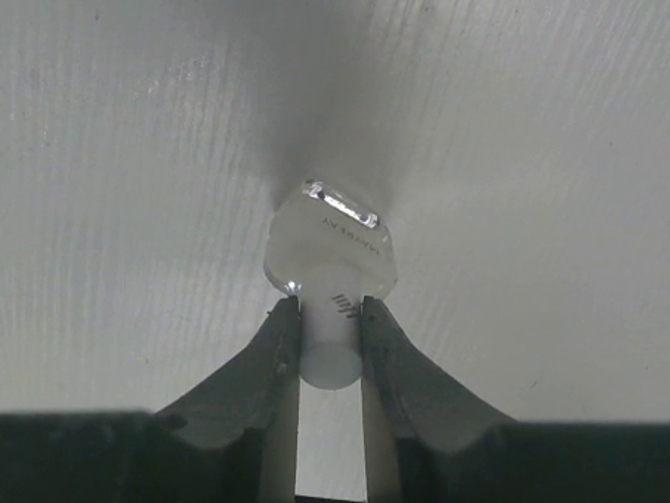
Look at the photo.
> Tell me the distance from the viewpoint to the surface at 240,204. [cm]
Roughly 18.3 centimetres from the viewpoint.
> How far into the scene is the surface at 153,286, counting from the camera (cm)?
I'd estimate 19.8 centimetres.
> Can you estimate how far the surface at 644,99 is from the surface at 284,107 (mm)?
approx 107 millimetres
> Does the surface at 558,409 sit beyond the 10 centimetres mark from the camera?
Yes.
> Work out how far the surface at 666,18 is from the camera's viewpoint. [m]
I'd say 0.158 metres.
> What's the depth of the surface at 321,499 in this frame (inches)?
Roughly 10.7 inches from the viewpoint.
